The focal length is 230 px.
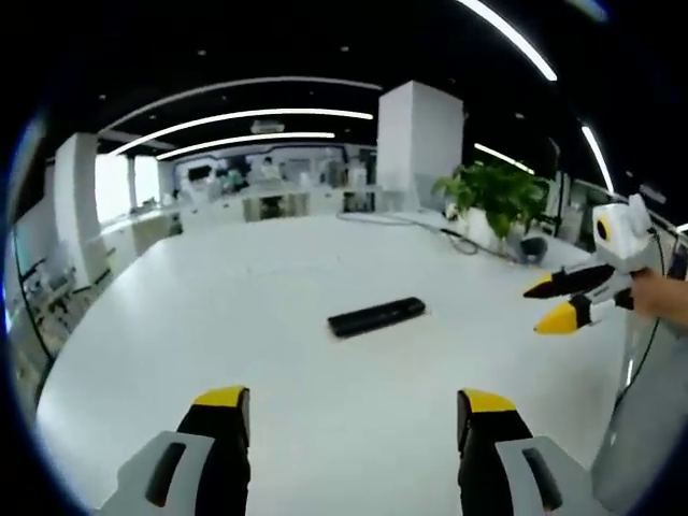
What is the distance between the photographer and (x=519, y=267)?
55.7 cm

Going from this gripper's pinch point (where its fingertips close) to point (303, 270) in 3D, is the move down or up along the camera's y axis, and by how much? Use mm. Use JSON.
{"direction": "up", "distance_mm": 63}

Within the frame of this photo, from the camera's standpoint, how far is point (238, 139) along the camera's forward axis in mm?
3338

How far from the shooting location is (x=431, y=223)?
101.0cm

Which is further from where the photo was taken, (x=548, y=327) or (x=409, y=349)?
(x=409, y=349)

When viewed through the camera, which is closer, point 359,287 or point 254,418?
point 254,418

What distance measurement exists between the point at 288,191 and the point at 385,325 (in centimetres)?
272.4

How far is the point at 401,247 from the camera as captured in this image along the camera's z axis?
0.639 m

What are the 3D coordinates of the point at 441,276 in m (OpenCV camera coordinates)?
(0.185, 0.001, 0.474)

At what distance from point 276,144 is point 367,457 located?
4.686 meters

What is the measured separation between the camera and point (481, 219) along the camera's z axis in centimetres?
69.2

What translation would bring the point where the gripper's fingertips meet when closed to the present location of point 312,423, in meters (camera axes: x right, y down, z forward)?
(-0.038, 0.086, 0.055)

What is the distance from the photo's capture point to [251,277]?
44.1 cm

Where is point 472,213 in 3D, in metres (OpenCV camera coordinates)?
(0.413, -0.224, 0.717)

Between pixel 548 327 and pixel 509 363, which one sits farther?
pixel 509 363

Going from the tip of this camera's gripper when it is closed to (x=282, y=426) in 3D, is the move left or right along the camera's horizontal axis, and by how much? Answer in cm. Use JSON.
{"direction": "left", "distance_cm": 6.6}

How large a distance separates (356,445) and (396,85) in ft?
13.714

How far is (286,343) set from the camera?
27.7 cm

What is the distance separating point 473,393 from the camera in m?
0.089

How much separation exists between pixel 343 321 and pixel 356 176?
3.720 metres

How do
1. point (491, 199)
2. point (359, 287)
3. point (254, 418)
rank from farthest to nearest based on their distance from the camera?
point (491, 199) → point (359, 287) → point (254, 418)

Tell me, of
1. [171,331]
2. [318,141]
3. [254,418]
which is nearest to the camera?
[254,418]

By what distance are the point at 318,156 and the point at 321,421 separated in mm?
4603

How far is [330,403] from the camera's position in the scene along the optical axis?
0.200 metres

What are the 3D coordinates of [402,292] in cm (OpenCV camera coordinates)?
(8.3, 3.0, 40.5)

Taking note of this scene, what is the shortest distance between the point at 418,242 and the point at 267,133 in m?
4.252

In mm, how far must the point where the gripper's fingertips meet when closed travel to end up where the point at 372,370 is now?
133
